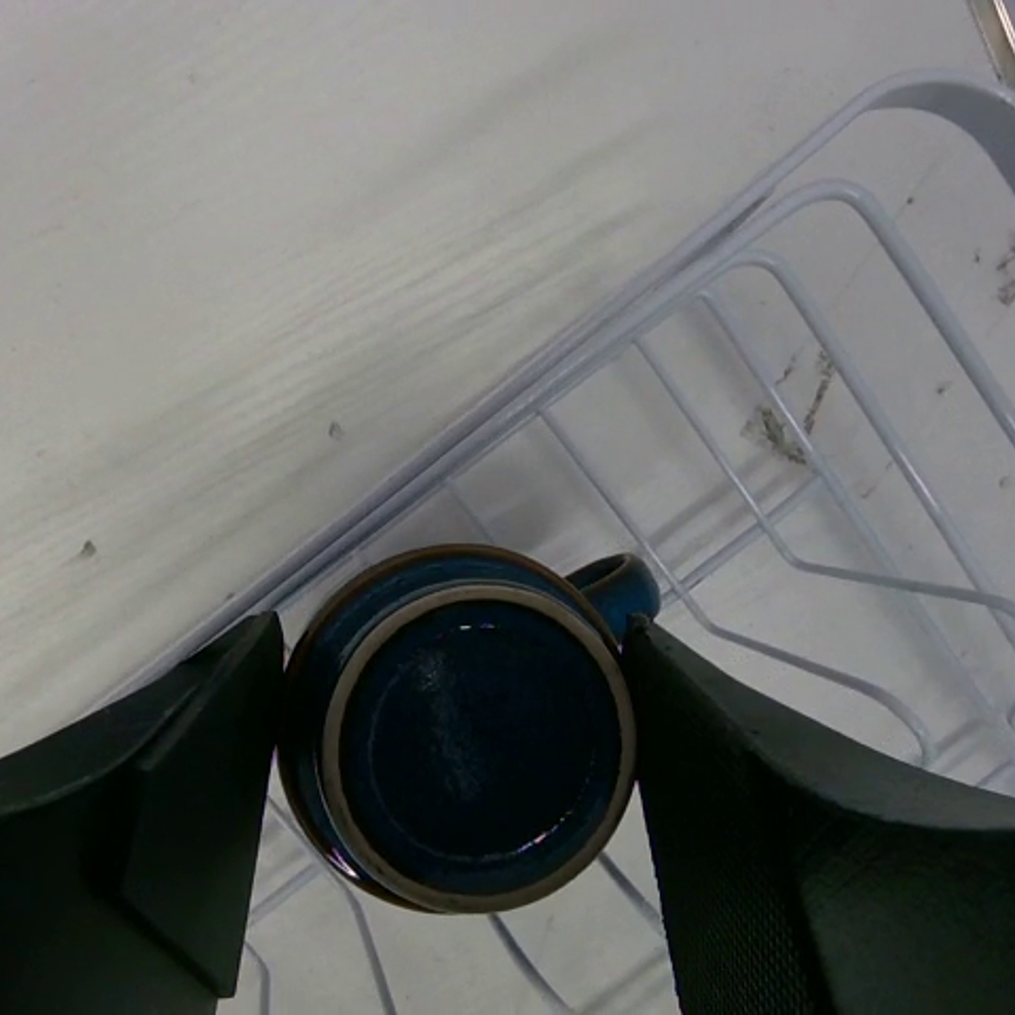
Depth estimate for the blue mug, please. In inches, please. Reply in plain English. Maybe 5.1 inches.
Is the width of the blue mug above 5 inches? No.
